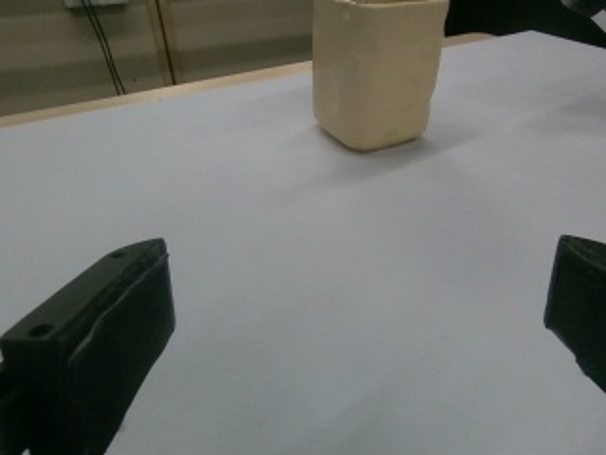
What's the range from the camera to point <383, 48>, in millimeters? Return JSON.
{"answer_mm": 277}
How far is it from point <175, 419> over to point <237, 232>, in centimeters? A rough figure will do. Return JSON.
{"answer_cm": 12}
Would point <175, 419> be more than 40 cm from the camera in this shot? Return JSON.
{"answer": false}
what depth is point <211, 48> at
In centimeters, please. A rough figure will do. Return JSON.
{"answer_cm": 148}
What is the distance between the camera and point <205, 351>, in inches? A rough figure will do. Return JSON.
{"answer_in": 7}
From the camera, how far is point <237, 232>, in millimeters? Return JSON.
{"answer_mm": 255}
